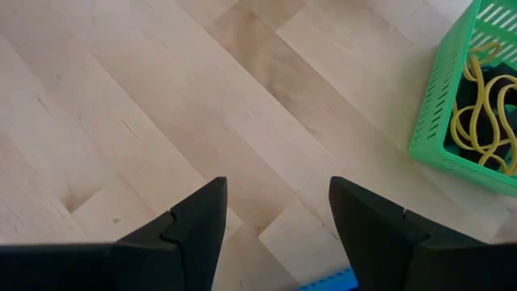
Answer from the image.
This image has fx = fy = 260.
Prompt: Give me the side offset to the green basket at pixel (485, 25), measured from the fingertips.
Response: Right 189mm

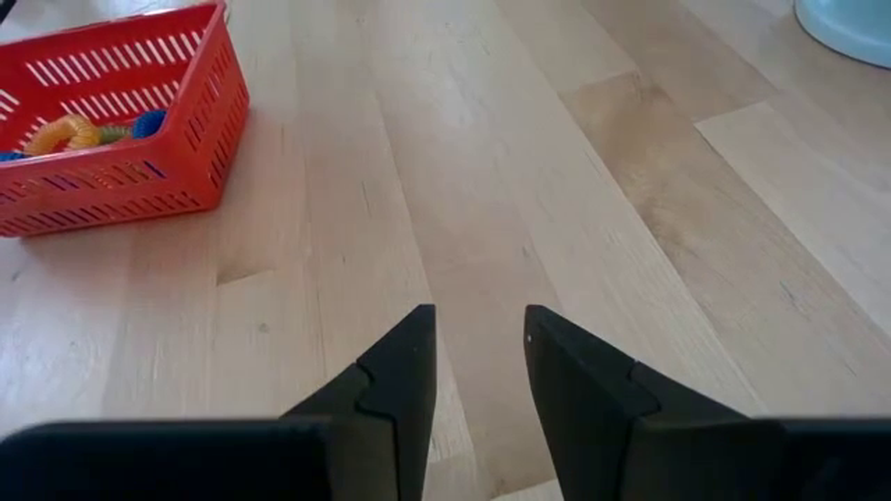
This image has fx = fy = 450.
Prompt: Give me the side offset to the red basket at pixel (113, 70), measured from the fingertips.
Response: Left 206mm

